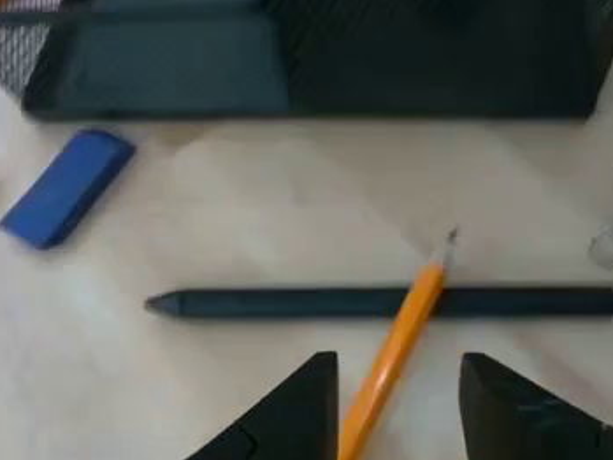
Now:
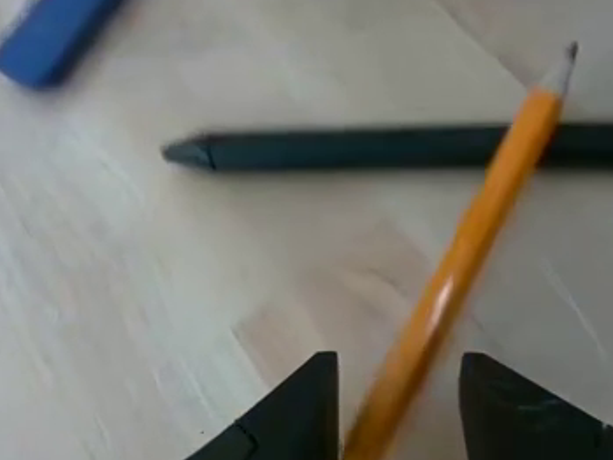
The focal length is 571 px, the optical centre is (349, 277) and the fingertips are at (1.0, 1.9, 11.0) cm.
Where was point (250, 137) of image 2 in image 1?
[215, 292]
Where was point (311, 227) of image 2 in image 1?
[261, 364]
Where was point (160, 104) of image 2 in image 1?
[143, 262]
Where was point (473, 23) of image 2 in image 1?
[383, 207]
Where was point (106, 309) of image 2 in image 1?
[93, 433]
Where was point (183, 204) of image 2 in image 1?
[159, 345]
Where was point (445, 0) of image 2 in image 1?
[364, 189]
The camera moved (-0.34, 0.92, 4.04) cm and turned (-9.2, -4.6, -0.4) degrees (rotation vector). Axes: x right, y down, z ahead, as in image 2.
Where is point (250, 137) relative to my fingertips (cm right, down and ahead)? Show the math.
In image 1: (215, 292)
Lens distortion: small
With the camera's turn undone = (215, 292) rotated by (9.2, 4.6, 0.4) degrees = (262, 200)
Shift in y = 200 − 137 = 63 px
Pixels from centre = 200 − 277 = -77 px
Depth = (focal length × move down − pixels from centre × move ahead) / shift = (571 × 0.92 − (-77) × 4.04) / 63 = (525.32 − (-311.08)) / 63 = 836.4 / 63 = 13.3 cm
Right of the camera = (x − centre x) × depth / focal length = (250 − 349) × 13.3 / 571 = -2.3 cm
Down from the camera = (y − centre y) × depth / focal length = (137 − 277) × 13.3 / 571 = -3.3 cm
From the fingertips = (right, down, depth) − fingertips = (-2.3, -3.3, 13.3) − (1.0, 1.9, 11.0) = (-3.3, -5.2, 2.3) cm
Would closing now pinch that exact spot? no
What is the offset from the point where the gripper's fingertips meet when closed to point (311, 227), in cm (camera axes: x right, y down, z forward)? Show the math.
In image 1: (261, 364)
Lens distortion: small
With the camera's turn undone = (261, 364) rotated by (9.2, 4.6, 0.4) degrees = (308, 271)
Shift in y = 271 − 227 = 44 px
Pixels from centre = 271 − 277 = -6 px
Depth = (focal length × move down − pixels from centre × move ahead) / shift = (571 × 0.92 − (-6) × 4.04) / 44 = (525.32 − (-24.24)) / 44 = 549.56 / 44 = 12.5 cm
Right of the camera = (x − centre x) × depth / focal length = (311 − 349) × 12.5 / 571 = -0.8 cm
Down from the camera = (y − centre y) × depth / focal length = (227 − 277) × 12.5 / 571 = -1.1 cm
From the fingertips = (right, down, depth) − fingertips = (-0.8, -1.1, 12.5) − (1.0, 1.9, 11.0) = (-1.8, -3.0, 1.5) cm
Would closing now pinch that exact spot? no
